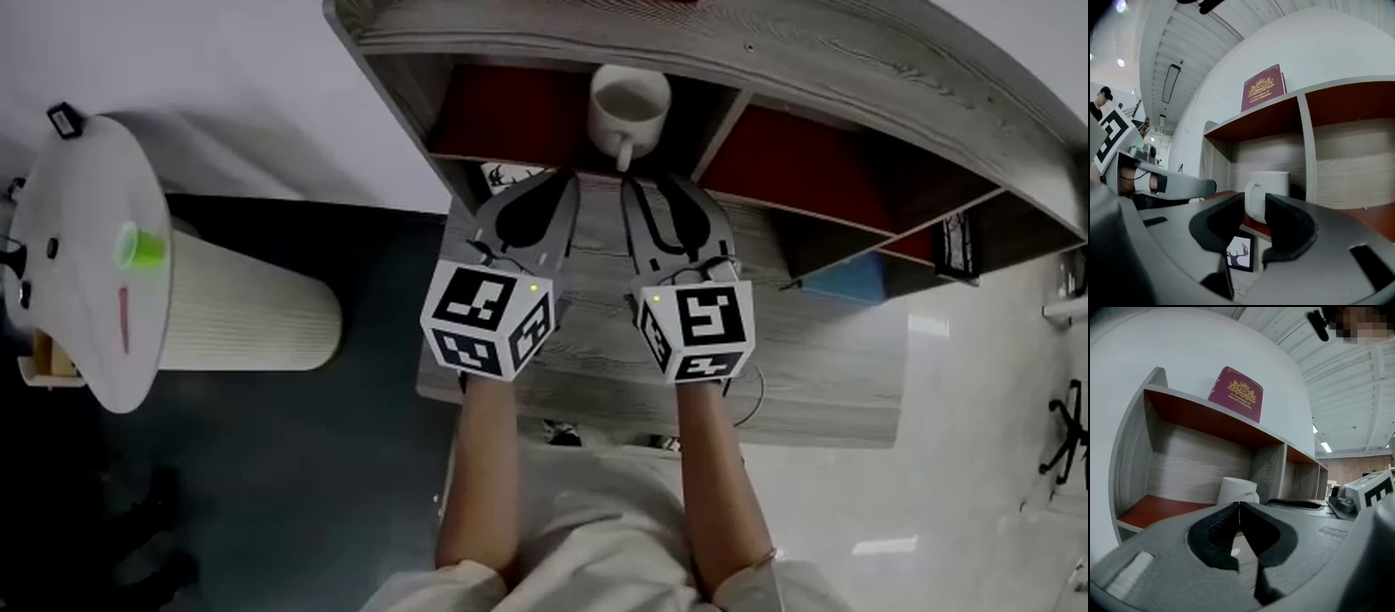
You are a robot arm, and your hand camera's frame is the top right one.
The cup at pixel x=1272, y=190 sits 13 cm from the camera.
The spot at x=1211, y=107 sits 69 cm from the camera.
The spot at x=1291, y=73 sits 23 cm from the camera.
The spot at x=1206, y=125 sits 31 cm from the camera.
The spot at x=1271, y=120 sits 17 cm from the camera.
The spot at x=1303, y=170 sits 19 cm from the camera.
